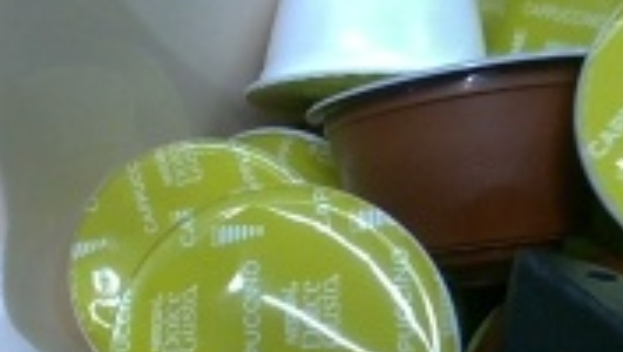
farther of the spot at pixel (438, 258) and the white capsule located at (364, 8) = white capsule located at (364, 8)
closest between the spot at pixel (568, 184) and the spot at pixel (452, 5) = spot at pixel (568, 184)
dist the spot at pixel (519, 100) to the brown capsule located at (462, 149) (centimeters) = 1.1
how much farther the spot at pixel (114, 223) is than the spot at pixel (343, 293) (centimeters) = 3.6
